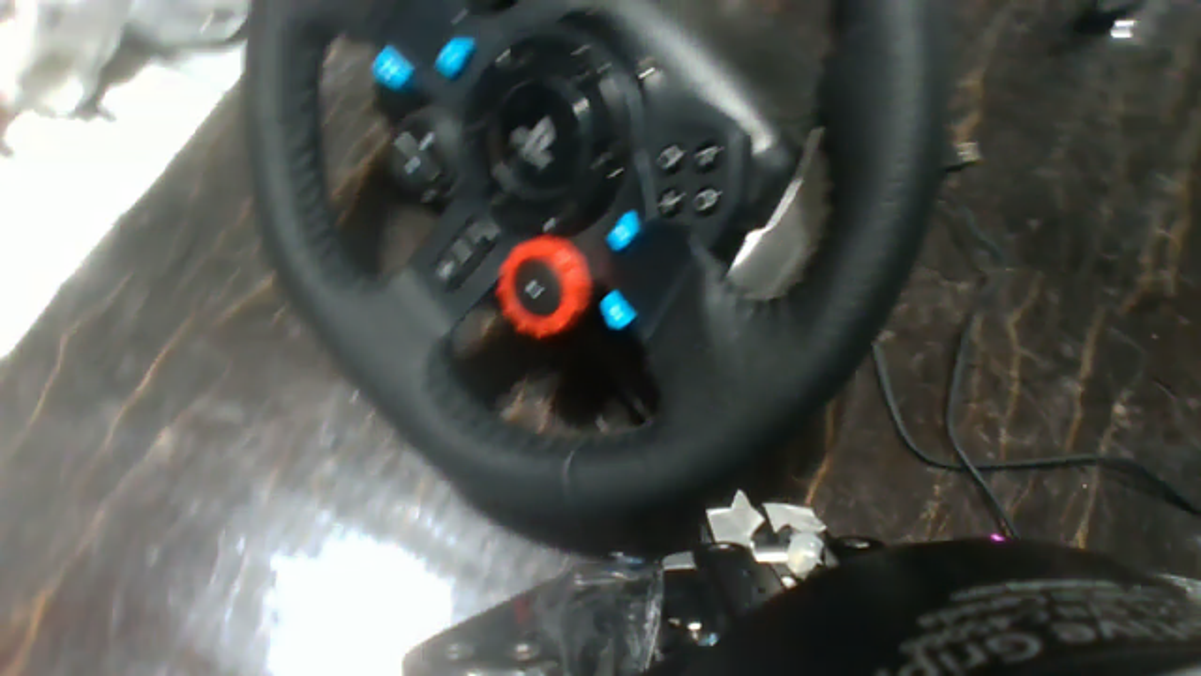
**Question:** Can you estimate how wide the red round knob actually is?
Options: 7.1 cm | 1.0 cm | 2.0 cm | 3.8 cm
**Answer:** 3.8 cm

